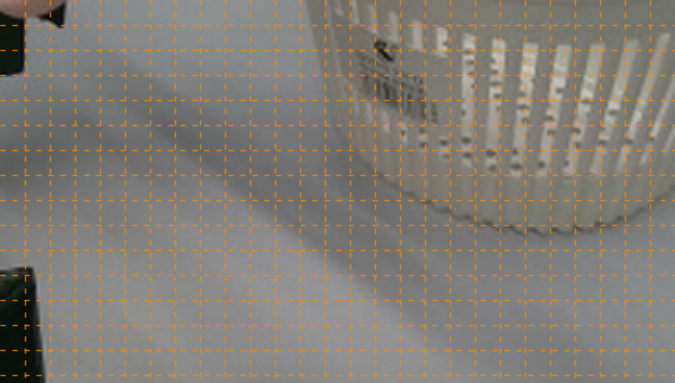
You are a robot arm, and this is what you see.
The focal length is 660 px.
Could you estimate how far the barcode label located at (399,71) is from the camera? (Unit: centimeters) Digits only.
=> 20.4
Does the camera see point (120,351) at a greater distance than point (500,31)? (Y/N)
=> Y
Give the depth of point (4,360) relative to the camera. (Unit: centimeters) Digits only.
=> 7.2
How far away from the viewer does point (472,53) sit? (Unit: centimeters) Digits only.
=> 18.9
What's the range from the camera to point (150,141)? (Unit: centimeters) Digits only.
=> 29.6
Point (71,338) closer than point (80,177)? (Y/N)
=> Y
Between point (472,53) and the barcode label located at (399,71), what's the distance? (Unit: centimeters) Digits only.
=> 2.4
